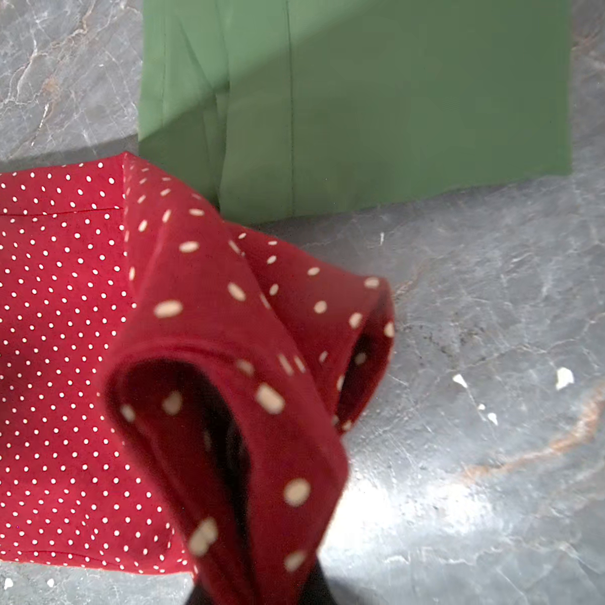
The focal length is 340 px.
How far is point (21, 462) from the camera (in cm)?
25.9
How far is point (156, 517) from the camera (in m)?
0.233
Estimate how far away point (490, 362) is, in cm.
18.3
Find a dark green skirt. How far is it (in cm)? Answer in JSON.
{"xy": [400, 105], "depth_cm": 17.3}
